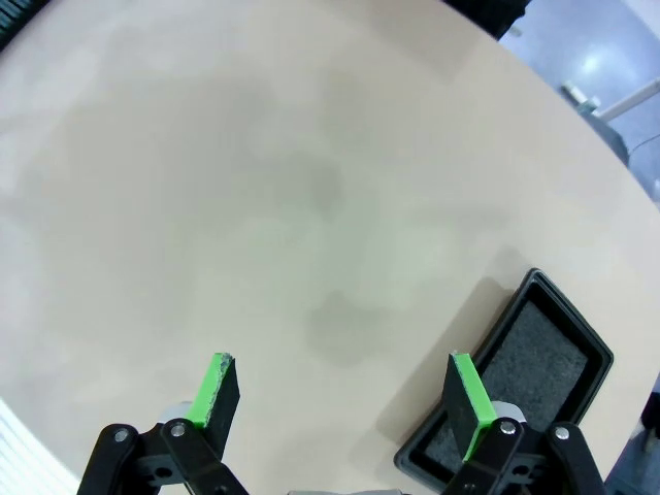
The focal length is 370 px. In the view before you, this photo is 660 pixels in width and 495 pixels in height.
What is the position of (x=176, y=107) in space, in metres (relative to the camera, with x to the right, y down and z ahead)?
(-0.133, -0.126, 0.284)

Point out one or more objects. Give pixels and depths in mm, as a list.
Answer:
- tray (526,361): 282 mm

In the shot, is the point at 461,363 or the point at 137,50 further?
the point at 137,50

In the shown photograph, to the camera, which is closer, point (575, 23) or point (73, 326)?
point (73, 326)

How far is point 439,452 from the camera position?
0.263m

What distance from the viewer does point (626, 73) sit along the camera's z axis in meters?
1.359

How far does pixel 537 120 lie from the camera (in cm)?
32.4

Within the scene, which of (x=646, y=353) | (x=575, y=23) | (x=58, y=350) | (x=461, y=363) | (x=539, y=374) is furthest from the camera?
(x=575, y=23)

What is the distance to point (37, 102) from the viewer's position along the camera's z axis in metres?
0.268

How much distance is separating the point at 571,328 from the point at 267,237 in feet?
0.912

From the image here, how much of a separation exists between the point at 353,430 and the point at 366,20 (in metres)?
0.373

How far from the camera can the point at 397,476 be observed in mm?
269

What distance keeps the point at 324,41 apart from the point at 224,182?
6.40 inches

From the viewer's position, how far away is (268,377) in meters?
0.269

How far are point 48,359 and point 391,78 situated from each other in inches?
15.58

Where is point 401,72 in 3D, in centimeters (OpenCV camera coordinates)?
(6.5, -16.8, 31.1)

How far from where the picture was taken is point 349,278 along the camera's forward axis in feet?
0.931

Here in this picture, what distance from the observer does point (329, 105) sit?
0.299 metres
